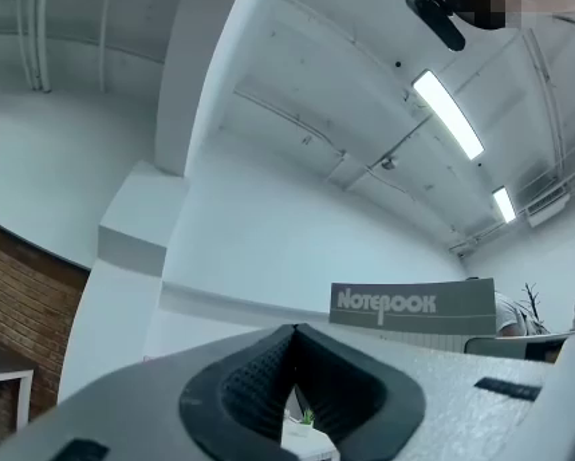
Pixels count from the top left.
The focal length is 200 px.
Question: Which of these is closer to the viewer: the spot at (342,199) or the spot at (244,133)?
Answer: The spot at (244,133) is closest.

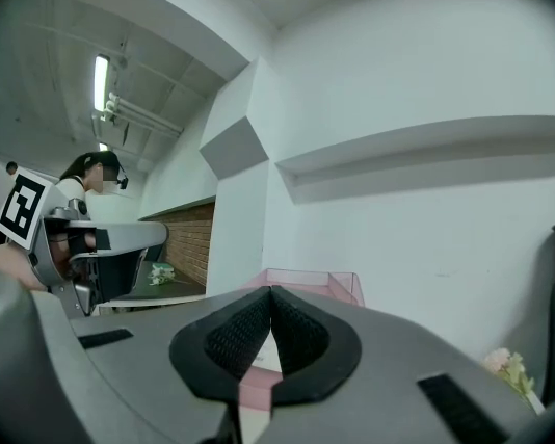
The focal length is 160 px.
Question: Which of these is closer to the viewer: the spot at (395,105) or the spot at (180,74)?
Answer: The spot at (395,105) is closest.

